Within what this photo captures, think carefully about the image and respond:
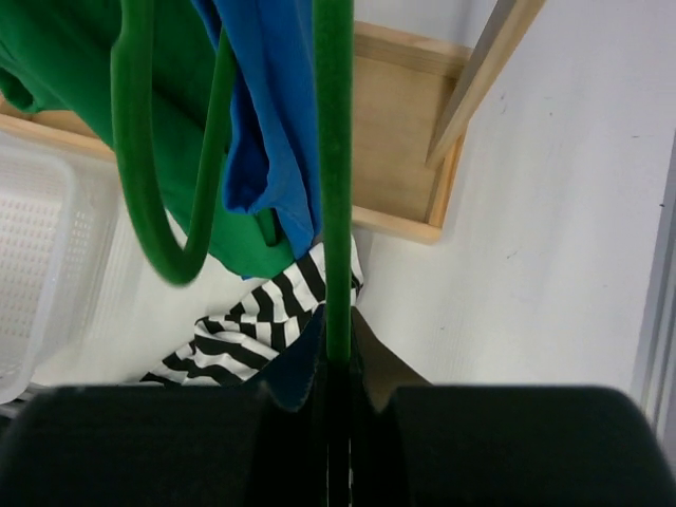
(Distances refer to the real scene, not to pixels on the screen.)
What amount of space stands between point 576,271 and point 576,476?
55.9cm

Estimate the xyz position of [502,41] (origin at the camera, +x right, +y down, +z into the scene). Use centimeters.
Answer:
(10.4, -14.1, 26.7)

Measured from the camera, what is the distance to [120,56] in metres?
0.092

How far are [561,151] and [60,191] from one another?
63.5 centimetres

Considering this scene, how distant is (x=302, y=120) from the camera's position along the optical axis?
24.3 centimetres

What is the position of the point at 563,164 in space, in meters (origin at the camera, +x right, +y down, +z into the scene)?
(0.285, -0.121, 0.529)

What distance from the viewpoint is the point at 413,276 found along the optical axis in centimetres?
52.0

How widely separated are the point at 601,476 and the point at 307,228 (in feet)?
1.257

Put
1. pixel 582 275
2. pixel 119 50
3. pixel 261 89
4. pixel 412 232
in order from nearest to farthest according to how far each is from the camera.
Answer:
pixel 119 50 < pixel 261 89 < pixel 412 232 < pixel 582 275

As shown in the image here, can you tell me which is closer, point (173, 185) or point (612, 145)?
point (173, 185)

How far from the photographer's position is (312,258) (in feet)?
1.557

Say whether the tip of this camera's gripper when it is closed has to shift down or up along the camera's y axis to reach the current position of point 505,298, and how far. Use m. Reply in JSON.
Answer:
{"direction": "down", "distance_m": 0.031}

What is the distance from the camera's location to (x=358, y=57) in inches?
21.42

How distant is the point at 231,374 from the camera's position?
0.494m

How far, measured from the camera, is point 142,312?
52.4cm

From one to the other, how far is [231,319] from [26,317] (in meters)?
0.270

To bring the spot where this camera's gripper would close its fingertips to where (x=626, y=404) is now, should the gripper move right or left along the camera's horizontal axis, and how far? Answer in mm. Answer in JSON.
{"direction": "right", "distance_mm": 26}

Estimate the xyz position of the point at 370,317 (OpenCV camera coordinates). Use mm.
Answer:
(35, 74, 517)

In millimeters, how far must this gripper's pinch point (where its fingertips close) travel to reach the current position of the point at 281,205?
166

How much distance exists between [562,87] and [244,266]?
0.470m

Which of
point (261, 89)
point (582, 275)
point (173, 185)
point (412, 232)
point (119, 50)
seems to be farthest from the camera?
point (582, 275)

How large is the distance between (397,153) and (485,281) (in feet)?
0.644

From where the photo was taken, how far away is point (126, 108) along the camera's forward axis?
9.4 cm

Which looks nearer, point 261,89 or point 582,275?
point 261,89

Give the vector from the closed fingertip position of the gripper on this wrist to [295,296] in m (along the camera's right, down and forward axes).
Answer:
(-0.053, 0.025, 0.332)

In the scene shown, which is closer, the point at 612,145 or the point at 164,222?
the point at 164,222

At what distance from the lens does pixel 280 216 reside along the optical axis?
0.399 metres
